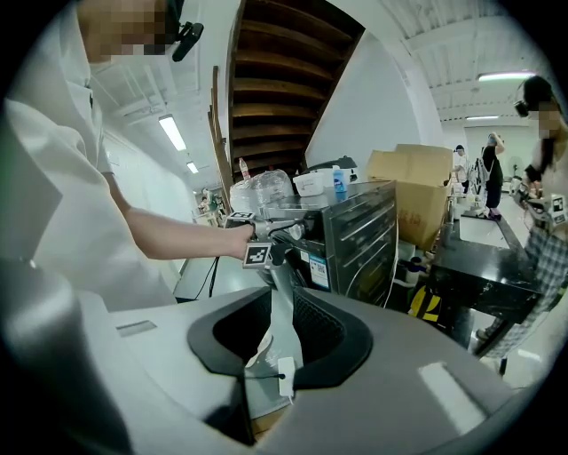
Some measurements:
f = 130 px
Would the spot at pixel (x=188, y=133) be farther from the viewpoint than the spot at pixel (x=327, y=102)?
Yes
Please report the distance between the lens and the spot at pixel (x=390, y=287).
0.63 m, roughly.
For this image, determine the depth of the spot at pixel (x=223, y=175).
Around 1.82 m.
How far apart, point to point, are the spot at pixel (x=228, y=282) and the spot at pixel (x=188, y=133)?
Around 2.91 m, point to point.
Would you say the spot at pixel (x=244, y=283) lies more than 3 m from where the camera is?
No
Could you check which is nearer to the camera, the spot at pixel (x=228, y=282) or the spot at pixel (x=250, y=183)?
Looks like the spot at pixel (x=250, y=183).
